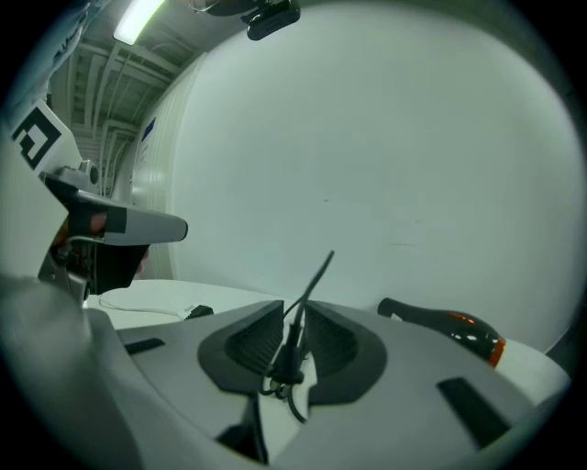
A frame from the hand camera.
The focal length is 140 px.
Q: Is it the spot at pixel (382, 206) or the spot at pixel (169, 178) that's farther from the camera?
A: It would be the spot at pixel (169, 178).
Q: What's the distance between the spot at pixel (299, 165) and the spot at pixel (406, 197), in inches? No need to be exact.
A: ~9 inches
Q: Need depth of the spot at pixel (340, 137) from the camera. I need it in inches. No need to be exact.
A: About 10 inches from the camera.
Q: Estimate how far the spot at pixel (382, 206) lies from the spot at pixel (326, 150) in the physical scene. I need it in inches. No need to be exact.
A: ~6 inches
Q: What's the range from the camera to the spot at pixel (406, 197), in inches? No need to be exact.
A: Roughly 8 inches.
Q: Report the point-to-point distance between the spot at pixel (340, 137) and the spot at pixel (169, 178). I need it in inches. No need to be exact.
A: Looks like 30 inches.
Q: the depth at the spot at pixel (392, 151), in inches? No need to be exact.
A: I'd say 8 inches.
